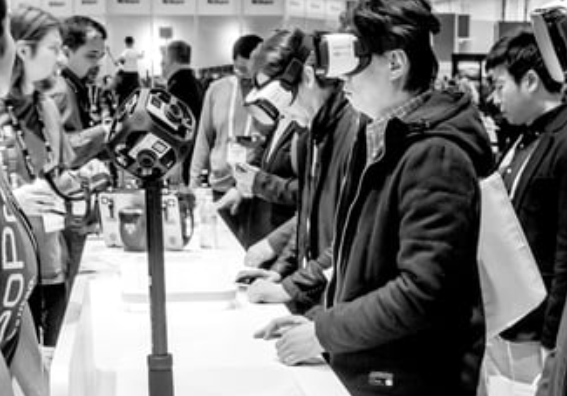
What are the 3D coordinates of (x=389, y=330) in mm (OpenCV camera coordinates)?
(200, 251, 2040)

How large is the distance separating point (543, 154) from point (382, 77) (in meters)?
1.21

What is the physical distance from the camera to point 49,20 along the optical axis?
3.64 m

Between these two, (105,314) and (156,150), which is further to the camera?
(105,314)

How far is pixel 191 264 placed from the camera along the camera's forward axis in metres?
3.14

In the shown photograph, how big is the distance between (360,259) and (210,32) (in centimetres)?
1292

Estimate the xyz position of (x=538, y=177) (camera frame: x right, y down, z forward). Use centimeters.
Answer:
(78, -6, 336)

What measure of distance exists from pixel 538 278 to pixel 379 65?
565 mm

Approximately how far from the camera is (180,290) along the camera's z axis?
2661 millimetres

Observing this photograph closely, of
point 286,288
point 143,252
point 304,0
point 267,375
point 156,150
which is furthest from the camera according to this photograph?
point 304,0

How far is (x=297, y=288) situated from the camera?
2.70 metres

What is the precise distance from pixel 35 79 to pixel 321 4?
9.87 m

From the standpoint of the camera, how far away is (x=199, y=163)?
6.60 meters

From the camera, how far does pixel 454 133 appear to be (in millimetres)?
2142

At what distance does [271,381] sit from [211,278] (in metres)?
1.03

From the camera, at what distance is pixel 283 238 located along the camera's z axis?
356cm

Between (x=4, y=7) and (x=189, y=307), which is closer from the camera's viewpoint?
(x=4, y=7)

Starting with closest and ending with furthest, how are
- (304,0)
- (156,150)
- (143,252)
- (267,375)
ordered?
(156,150) < (267,375) < (143,252) < (304,0)

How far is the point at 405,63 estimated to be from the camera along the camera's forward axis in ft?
7.55

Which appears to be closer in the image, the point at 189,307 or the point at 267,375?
the point at 267,375

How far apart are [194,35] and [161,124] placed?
13476 mm

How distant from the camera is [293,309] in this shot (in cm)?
283

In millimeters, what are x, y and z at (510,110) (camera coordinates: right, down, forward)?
(732, -279, 3579)
